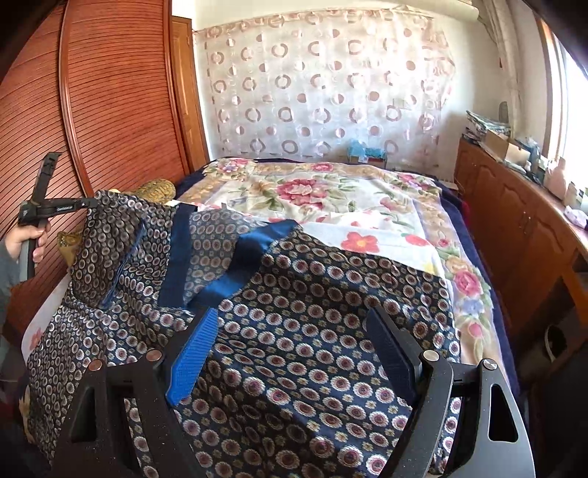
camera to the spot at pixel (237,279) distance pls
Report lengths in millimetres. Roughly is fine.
approx. 246 mm

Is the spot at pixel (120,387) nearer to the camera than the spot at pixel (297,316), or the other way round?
the spot at pixel (120,387)

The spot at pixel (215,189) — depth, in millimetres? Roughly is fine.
approx. 1063 mm

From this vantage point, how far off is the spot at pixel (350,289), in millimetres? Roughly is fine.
approx. 217 mm

